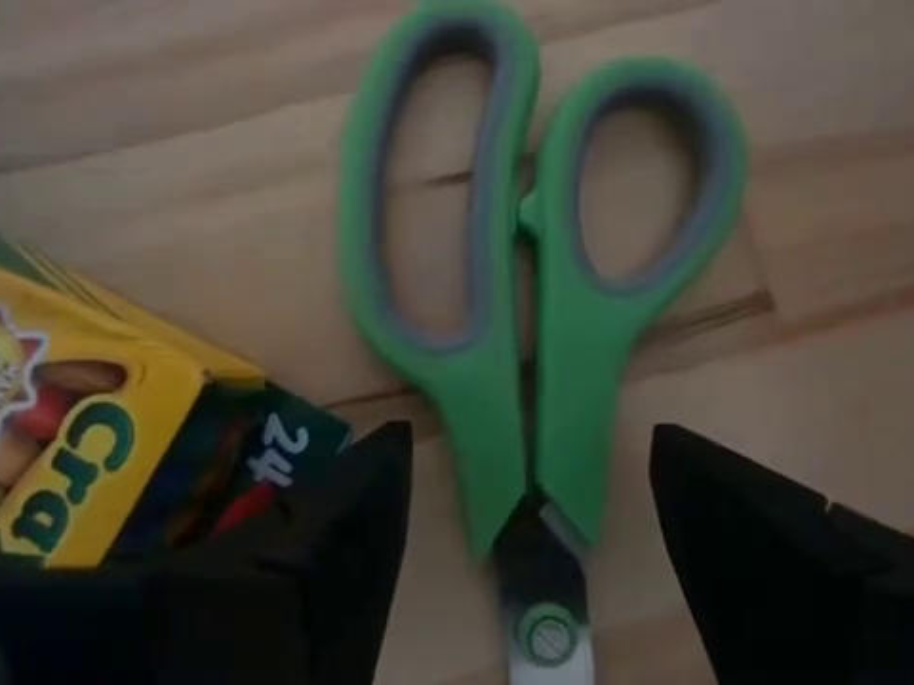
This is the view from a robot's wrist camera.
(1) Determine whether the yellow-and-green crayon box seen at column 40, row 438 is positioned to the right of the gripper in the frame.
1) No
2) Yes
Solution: 1) No
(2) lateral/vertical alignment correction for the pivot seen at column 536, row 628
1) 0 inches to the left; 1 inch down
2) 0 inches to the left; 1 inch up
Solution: 1) 0 inches to the left; 1 inch down
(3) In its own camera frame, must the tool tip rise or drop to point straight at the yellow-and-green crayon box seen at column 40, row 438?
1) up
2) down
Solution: 1) up
